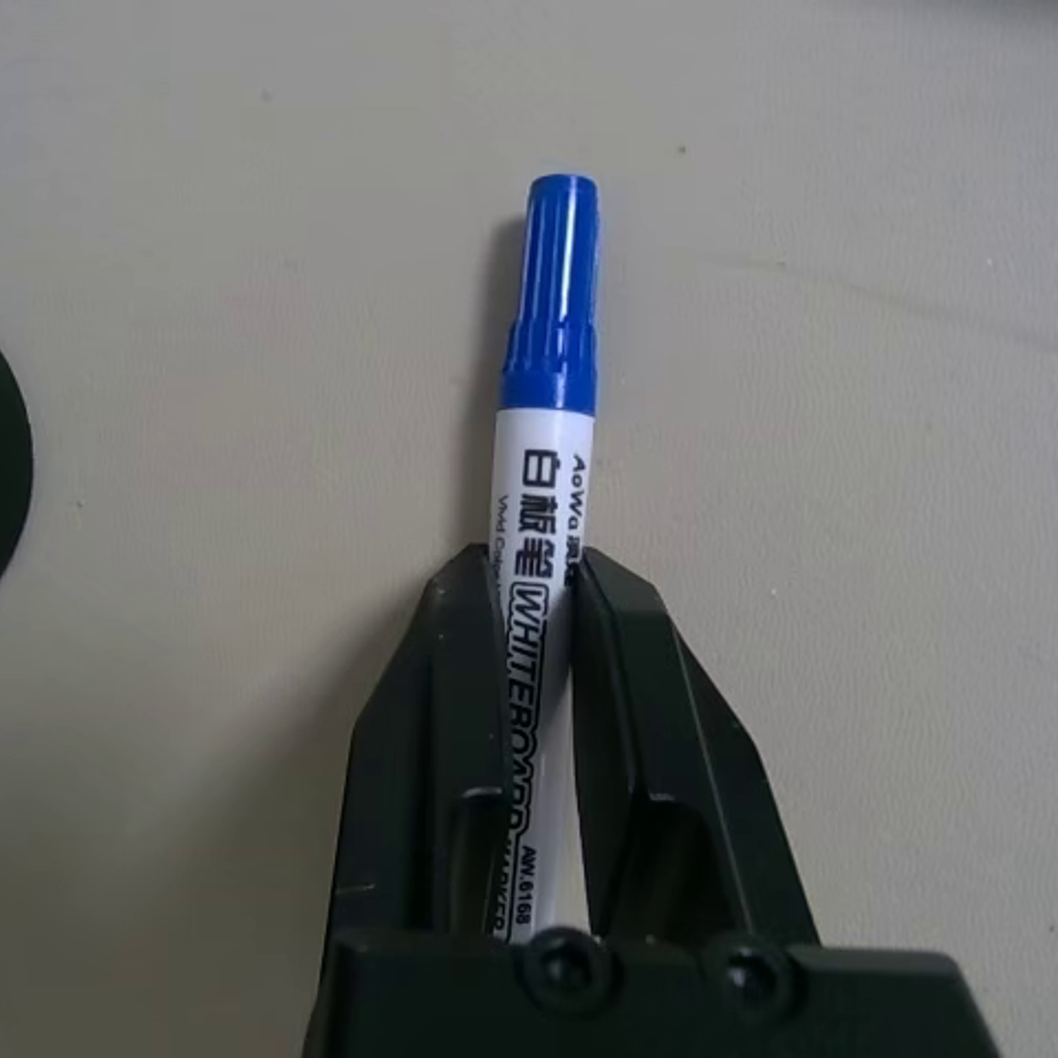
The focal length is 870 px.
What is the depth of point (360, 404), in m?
0.13
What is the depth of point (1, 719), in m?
0.14
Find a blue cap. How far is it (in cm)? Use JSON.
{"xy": [547, 373], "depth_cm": 11.1}
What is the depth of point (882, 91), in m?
0.13
